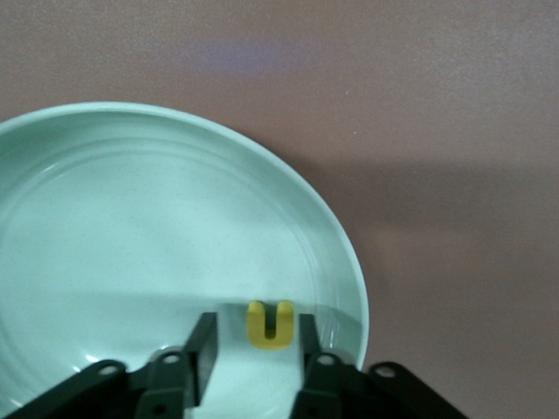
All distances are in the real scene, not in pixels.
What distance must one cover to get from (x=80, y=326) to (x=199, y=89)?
0.13 meters

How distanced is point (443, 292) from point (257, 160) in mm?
121

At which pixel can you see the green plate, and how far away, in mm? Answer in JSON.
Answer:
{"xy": [131, 227], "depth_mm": 156}

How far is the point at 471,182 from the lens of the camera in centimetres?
15.8

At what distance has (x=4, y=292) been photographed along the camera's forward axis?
16.0 cm

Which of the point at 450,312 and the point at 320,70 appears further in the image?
the point at 450,312

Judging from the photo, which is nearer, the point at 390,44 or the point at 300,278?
the point at 390,44

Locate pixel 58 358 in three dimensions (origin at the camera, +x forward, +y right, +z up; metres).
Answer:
(0.173, -0.115, -0.076)

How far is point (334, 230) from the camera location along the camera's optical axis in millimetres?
137

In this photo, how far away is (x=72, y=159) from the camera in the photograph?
0.14 metres

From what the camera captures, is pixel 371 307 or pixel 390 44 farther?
pixel 371 307

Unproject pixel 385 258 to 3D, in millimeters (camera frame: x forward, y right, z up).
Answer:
(168, 52, -24)

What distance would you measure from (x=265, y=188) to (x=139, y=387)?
0.09 metres

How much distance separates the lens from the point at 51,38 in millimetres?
134

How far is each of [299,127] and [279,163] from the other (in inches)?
1.23

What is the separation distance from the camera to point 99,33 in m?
0.13

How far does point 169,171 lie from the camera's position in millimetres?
148

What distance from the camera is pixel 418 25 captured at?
0.14 meters
